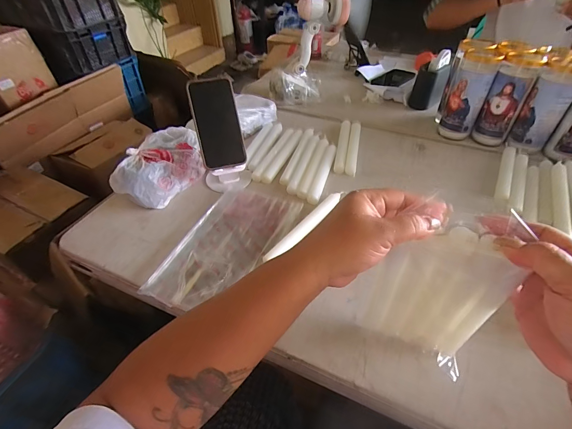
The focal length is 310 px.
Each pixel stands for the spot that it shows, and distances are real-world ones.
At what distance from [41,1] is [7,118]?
67.8 centimetres

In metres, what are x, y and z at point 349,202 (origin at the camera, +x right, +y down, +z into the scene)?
(0.053, -0.010, 0.256)

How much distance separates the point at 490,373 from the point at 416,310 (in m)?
0.122

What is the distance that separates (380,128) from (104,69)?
65.33 inches

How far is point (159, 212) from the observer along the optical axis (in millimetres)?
587

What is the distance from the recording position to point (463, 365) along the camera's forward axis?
1.192ft

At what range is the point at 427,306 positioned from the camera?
0.324 metres

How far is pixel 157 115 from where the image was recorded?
2176 millimetres

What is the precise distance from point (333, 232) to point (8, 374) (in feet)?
2.119

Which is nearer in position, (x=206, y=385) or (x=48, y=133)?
(x=206, y=385)

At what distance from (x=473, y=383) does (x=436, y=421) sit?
2.39 inches

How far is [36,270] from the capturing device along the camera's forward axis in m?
1.087

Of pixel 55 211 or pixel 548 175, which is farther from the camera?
pixel 55 211

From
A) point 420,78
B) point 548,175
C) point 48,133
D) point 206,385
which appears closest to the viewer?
point 206,385

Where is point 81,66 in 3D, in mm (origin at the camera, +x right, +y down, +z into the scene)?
(-1116, -807, 1675)

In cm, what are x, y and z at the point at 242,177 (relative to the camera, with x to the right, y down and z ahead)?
(-9.3, -7.7, 65.0)

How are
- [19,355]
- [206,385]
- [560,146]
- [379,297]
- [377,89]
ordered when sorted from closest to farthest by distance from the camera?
1. [206,385]
2. [379,297]
3. [19,355]
4. [560,146]
5. [377,89]

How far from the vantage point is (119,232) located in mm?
545

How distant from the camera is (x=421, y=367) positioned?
371 mm

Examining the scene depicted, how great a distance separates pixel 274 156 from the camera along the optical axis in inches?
26.78

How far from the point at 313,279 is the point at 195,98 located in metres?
0.454

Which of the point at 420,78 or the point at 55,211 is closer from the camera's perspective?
the point at 420,78

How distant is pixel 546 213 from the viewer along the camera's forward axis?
0.522 m
